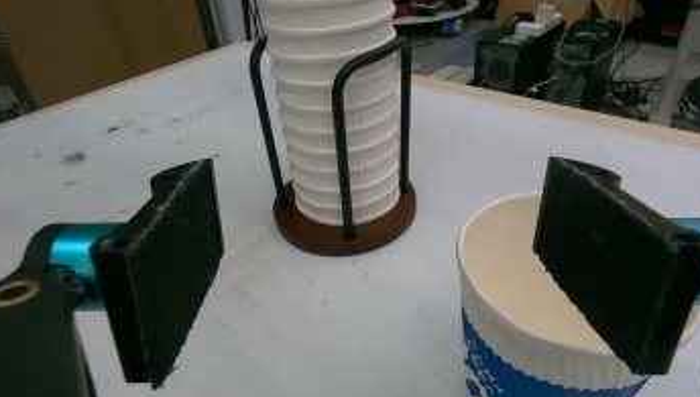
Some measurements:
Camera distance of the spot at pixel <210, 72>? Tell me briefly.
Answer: The estimated depth of the spot at pixel <210, 72> from the camera is 26 inches.
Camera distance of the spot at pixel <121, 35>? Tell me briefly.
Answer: The estimated depth of the spot at pixel <121, 35> from the camera is 72 inches.
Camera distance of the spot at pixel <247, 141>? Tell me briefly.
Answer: The estimated depth of the spot at pixel <247, 141> from the camera is 18 inches.
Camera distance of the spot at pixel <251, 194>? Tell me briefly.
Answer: The estimated depth of the spot at pixel <251, 194> from the camera is 15 inches.
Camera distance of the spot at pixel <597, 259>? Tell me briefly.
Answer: The estimated depth of the spot at pixel <597, 259> from the camera is 3 inches.
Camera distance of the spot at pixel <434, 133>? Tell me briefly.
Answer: The estimated depth of the spot at pixel <434, 133> from the camera is 17 inches.
